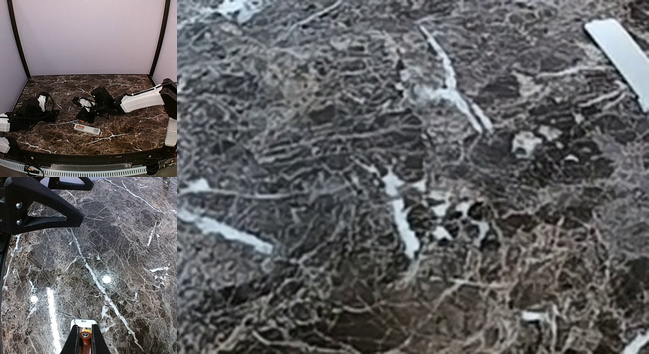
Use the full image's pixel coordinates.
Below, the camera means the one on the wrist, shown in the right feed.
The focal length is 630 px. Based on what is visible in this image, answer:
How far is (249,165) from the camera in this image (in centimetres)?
25.3

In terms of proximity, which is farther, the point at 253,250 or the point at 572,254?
the point at 572,254

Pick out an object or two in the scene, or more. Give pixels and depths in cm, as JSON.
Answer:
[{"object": "small white battery cover", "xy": [633, 63], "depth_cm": 32.4}]

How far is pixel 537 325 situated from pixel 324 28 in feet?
0.57

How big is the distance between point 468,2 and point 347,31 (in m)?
0.07

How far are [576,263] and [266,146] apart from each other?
0.14 m

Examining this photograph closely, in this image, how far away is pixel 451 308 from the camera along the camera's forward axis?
234mm

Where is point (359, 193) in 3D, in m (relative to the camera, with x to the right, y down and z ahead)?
(-0.022, 0.007, 0.255)

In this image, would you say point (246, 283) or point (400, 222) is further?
point (400, 222)

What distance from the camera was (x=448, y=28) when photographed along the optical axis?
318 mm

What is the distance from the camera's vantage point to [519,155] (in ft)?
0.92

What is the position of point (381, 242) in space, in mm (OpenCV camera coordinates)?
(-12, 26, 244)

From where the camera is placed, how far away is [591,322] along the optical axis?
0.24 meters

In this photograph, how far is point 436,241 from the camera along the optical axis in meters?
0.25

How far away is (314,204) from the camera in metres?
0.25

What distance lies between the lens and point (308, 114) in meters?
0.27

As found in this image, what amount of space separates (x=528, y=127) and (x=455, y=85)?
0.04 meters

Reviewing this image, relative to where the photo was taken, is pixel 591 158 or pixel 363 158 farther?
pixel 591 158
